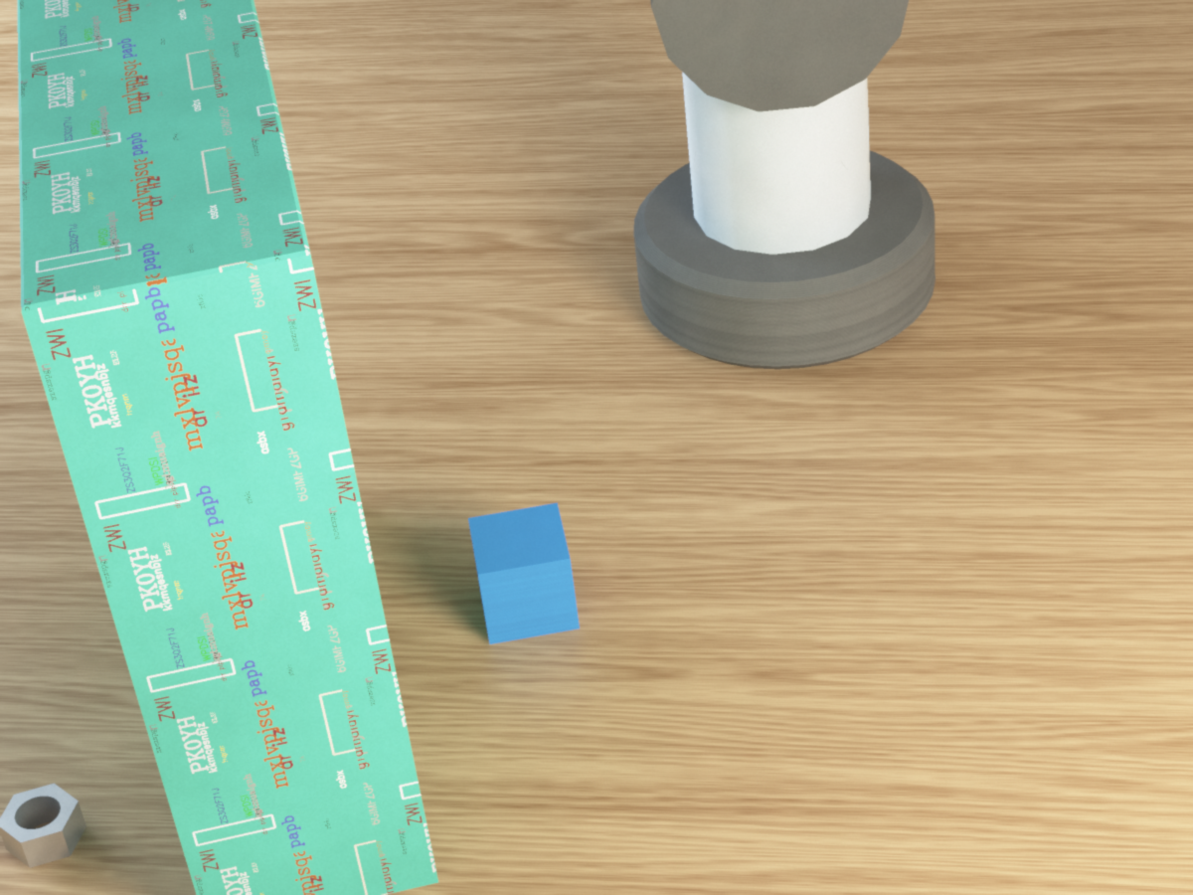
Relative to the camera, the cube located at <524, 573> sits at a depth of 0.641 meters.
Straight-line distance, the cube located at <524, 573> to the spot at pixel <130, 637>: 0.155 meters.
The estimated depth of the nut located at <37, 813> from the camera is 0.610 meters.
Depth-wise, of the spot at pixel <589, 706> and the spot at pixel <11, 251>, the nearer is the spot at pixel <589, 706>.
